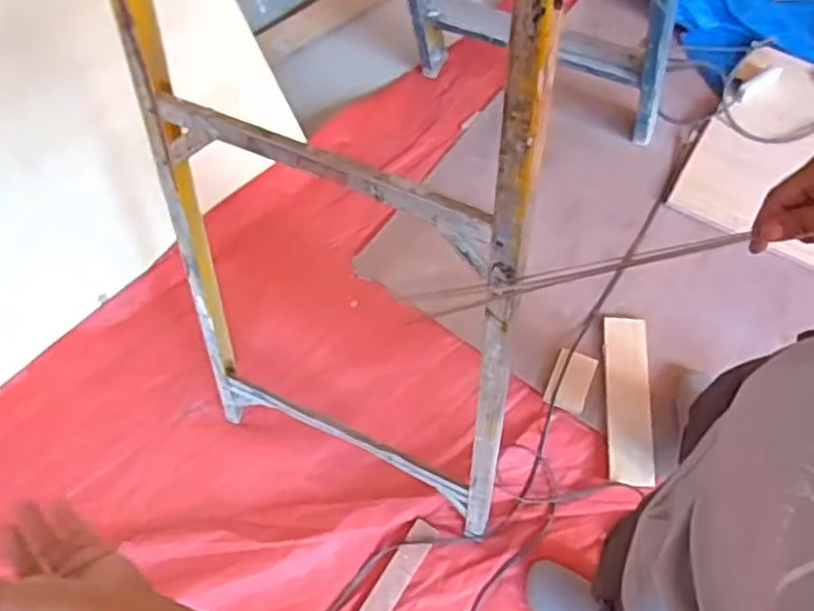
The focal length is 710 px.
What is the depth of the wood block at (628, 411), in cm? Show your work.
Opposite edges: (623, 316), (632, 486)
Actual span ~ 33.3 cm
Span in the image = sqrt((632 - 623)**2 + (486 - 316)**2) = 170 px
Distance from the camera = focal length * actual span / span in the image = 710 * 33.3 / 170 = 139.1 cm
